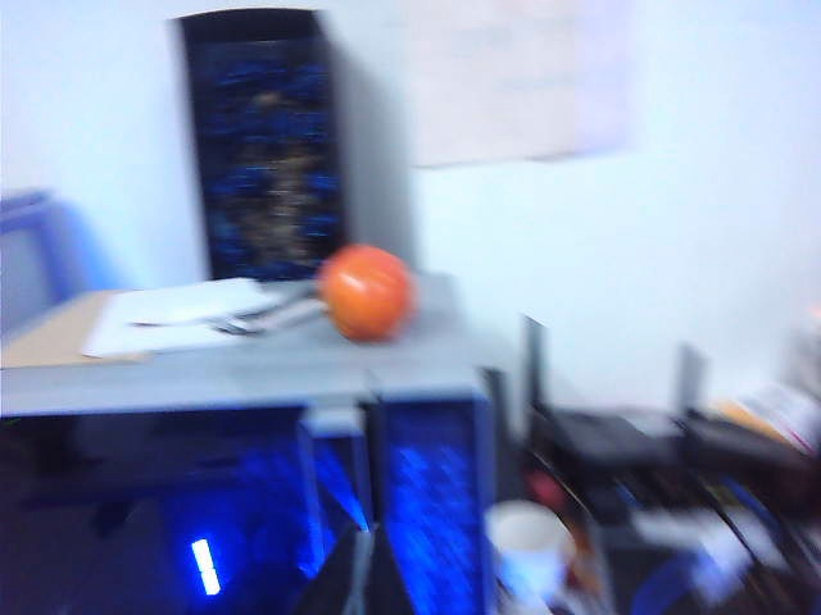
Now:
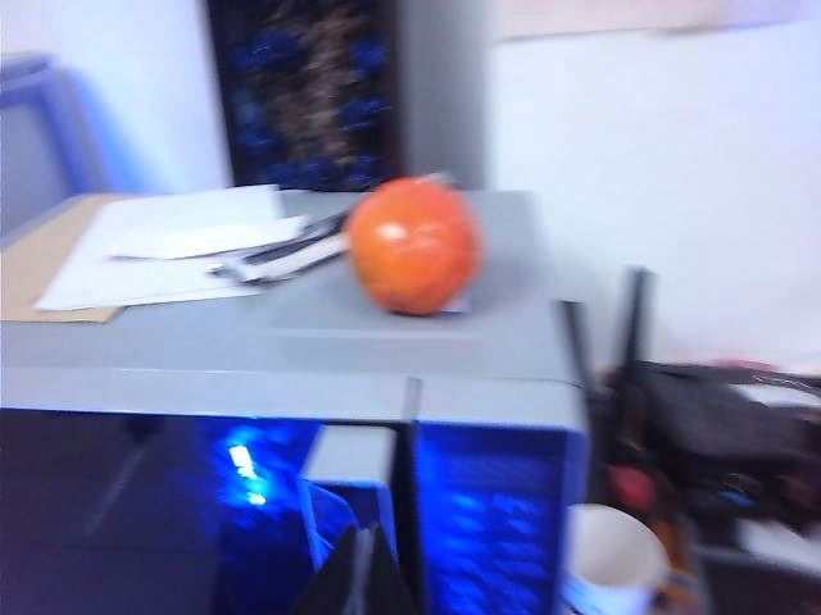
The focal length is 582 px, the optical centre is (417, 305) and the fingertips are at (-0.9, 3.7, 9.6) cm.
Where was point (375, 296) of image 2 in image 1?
[342, 333]
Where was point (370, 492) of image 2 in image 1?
[351, 440]
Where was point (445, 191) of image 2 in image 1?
[387, 256]
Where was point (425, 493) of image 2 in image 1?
[386, 451]
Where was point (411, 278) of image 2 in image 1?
[366, 311]
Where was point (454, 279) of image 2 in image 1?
[398, 312]
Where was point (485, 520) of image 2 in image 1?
[427, 471]
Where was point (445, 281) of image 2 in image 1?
[391, 313]
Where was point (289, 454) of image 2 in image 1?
[284, 433]
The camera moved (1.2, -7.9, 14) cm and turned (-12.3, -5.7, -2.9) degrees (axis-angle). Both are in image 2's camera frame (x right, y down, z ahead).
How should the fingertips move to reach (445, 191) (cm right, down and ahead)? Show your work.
Same point in image 1: (387, 256)
Lens distortion: small
Corrected for the turn = (387, 256) rotated by (12.3, 5.7, 2.9) degrees = (451, 126)
Parallax in y = 126 - 191 = -65 px
Pixels from centre = 126 - 305 = -179 px
Depth = (focal length * move down - pixels from centre * move ahead) / parallax = (582 * (-7.9) - (-179) * 14) / (-65) = (-4597.8 - (-2506)) / (-65) = -2091.8 / (-65) = 32.2 cm
Right of the camera = (x - centre x) * depth / focal length = (445 - 417) * 32.2 / 582 = 1.5 cm
Down from the camera = (y - centre y) * depth / focal length = (191 - 305) * 32.2 / 582 = -6.3 cm
Offset = (right, down, depth) - fingertips = (1.5, -6.3, 32.2) - (-0.9, 3.7, 9.6) = (2.4, -10.0, 22.6) cm
Would closing now pinch that exact spot? no
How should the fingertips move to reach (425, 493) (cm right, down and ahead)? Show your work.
Same point in image 1: (386, 451)
Lens distortion: small
Corrected for the turn = (386, 451) rotated by (12.3, 5.7, 2.9) degrees = (440, 323)
Parallax in y = 323 - 493 = -170 px
Pixels from centre = 323 - 305 = 18 px
Depth = (focal length * move down - pixels from centre * move ahead) / parallax = (582 * (-7.9) - 18 * 14) / (-170) = (-4597.8 - 252) / (-170) = -4849.8 / (-170) = 28.5 cm
Right of the camera = (x - centre x) * depth / focal length = (425 - 417) * 28.5 / 582 = 0.4 cm
Down from the camera = (y - centre y) * depth / focal length = (493 - 305) * 28.5 / 582 = 9.2 cm
Offset = (right, down, depth) - fingertips = (0.4, 9.2, 28.5) - (-0.9, 3.7, 9.6) = (1.3, 5.5, 18.9) cm
Would closing now pinch that exact spot? no
